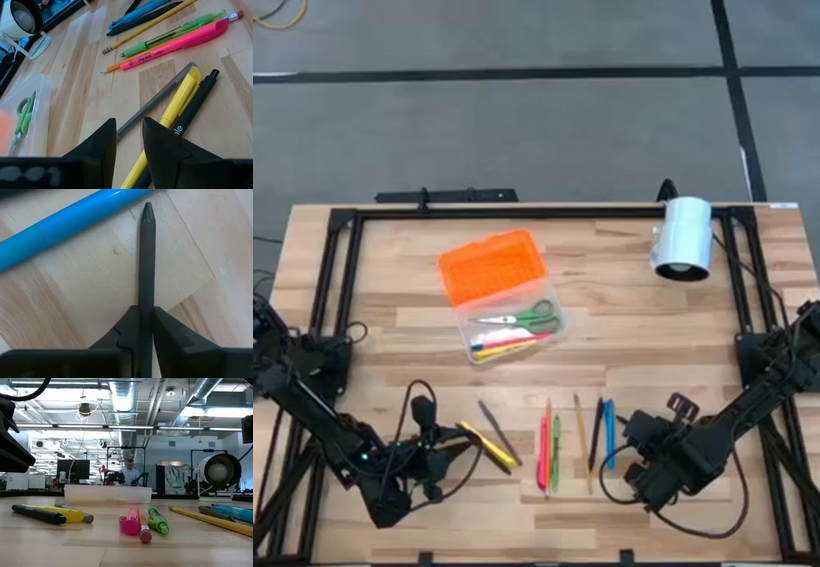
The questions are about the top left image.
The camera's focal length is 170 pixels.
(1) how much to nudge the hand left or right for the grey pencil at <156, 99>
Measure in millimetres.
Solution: Right 34 millimetres
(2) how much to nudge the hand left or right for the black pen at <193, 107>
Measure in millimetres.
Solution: Right 58 millimetres
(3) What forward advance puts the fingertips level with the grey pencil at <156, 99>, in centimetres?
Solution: Approx. 7.1 centimetres
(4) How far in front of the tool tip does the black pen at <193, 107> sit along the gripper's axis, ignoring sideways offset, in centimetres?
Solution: Approx. 3.9 centimetres
